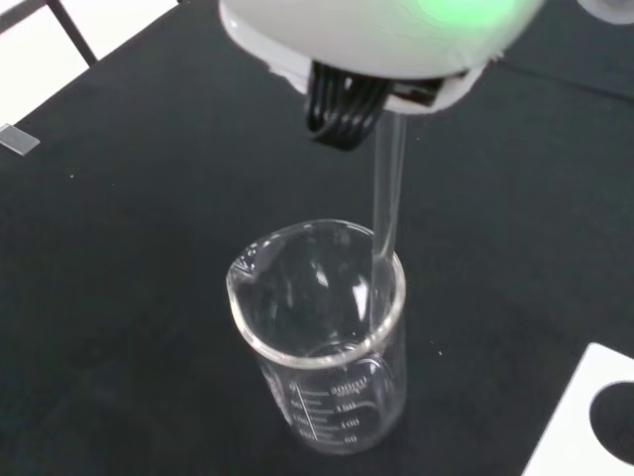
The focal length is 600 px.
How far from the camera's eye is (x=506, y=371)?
298 mm

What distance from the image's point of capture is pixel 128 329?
0.346 meters

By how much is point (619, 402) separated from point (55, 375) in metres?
0.277

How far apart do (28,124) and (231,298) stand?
13.53 inches

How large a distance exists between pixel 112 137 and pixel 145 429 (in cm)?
24.3

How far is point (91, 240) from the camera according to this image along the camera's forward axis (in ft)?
1.297

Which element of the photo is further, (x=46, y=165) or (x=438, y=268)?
(x=46, y=165)

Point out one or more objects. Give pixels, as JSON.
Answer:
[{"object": "beaker", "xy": [322, 332]}, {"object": "rod", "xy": [386, 208]}]

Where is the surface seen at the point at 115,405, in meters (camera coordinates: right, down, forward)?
(-0.106, 0.086, 0.317)

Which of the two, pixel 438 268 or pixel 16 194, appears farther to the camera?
pixel 16 194

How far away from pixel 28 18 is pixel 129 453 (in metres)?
2.023

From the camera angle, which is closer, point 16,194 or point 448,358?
point 448,358

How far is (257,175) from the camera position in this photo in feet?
1.353

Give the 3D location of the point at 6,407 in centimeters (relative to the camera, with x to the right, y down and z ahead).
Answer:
(-16.7, 9.0, 32.6)

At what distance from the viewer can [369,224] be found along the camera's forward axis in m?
0.370

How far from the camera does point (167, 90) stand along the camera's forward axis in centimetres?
48.9

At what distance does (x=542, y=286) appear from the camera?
12.82 inches

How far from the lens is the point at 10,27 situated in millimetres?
1921
